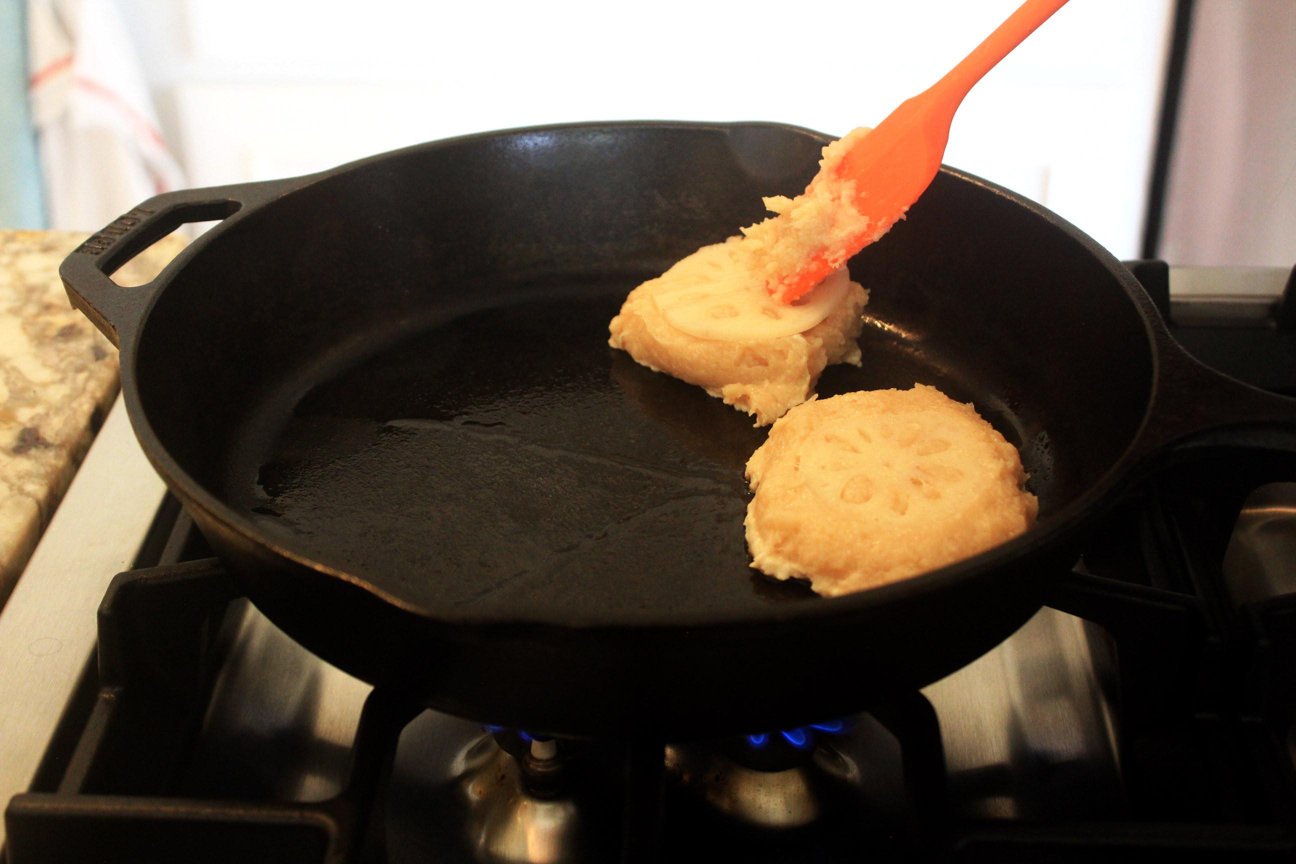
what is distance of the skillet side handle loop located at x=141, y=236 to the camera
(A) 310 mm
(B) 502 mm

B

Camera distance of pixel x=1216, y=681?
(A) 420 mm
(B) 238 mm

A

Say how far the skillet side handle loop located at x=141, y=236 is from the browned lotus root patty located at x=880, y=488.
(A) 159 mm
(B) 276 mm

B

